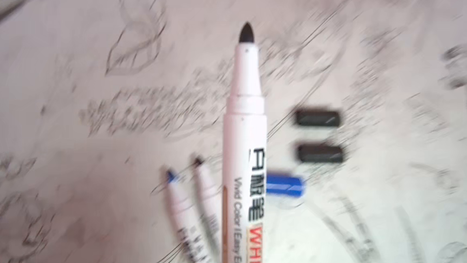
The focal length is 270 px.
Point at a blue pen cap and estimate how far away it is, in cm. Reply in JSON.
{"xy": [281, 184], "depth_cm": 18.2}
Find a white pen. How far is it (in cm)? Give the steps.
Position in the image: (246, 114)
Edge pixels: (222, 207), (264, 208)
Apparent size = √((264 − 222)² + (208 − 207)²) = 42 px
Actual size ≈ 1.2 cm
Depth = focal length × actual size ÷ apparent size = 270 × 1.2 ÷ 42 = 7.7 cm
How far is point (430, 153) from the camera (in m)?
0.239
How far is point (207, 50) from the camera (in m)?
0.194
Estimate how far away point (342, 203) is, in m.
0.205
